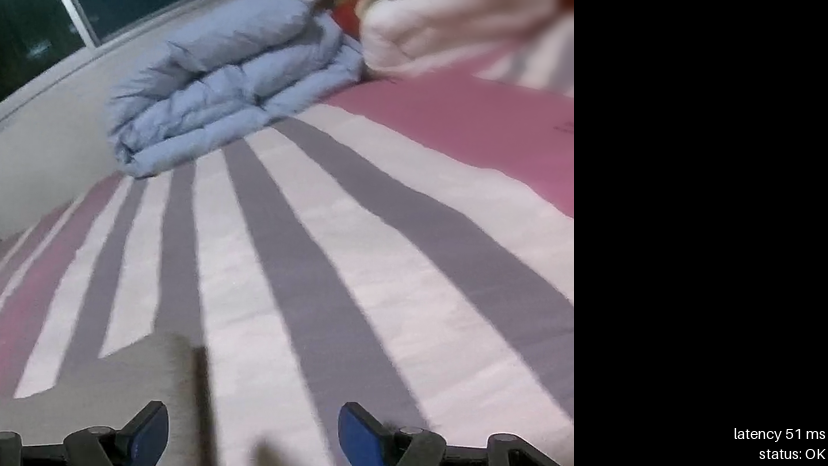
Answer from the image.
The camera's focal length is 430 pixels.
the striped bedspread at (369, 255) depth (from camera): 11.6 in
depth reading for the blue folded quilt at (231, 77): 31.7 in
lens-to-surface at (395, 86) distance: 28.4 in
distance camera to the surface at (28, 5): 54.3 in
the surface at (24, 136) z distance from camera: 59.3 in
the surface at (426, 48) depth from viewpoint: 30.9 in
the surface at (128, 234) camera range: 22.2 in
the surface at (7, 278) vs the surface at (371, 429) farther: the surface at (7, 278)
